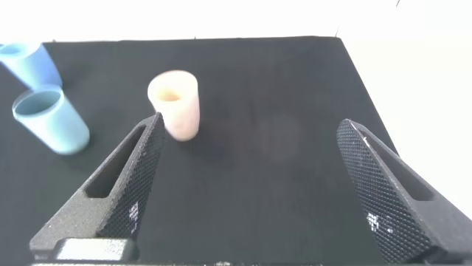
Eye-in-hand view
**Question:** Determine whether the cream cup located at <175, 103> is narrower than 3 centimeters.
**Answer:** no

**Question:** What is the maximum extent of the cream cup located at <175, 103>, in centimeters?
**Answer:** 11.5 centimeters, roughly.

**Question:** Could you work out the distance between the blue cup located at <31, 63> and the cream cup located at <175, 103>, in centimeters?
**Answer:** Somewhere around 35.3 centimeters.

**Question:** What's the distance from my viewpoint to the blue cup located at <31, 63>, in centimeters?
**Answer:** Somewhere near 47.7 centimeters.

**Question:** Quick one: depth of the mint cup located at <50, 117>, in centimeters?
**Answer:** It's 36.5 centimeters away.

